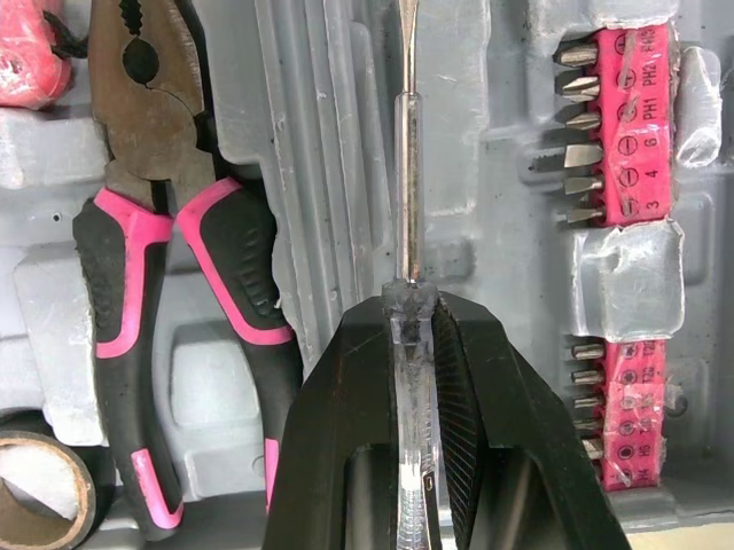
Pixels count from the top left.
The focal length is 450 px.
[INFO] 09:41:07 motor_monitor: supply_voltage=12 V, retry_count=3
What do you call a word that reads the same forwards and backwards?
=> A word that reads the same in both directions is called a palindrome.
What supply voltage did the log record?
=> 12 V
How much distance separates the camera from the pliers located at <148, 230>?
=> about 11.1 cm
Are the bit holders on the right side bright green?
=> No, they're pink.
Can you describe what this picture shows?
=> A black gripper holds a clear-handled screwdriver above a grey tool case containing pliers with pink and black handles, two pink holders of screwdriver bits and a roll of tape.
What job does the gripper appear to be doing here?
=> Handling a screwdriver over a toolbox.
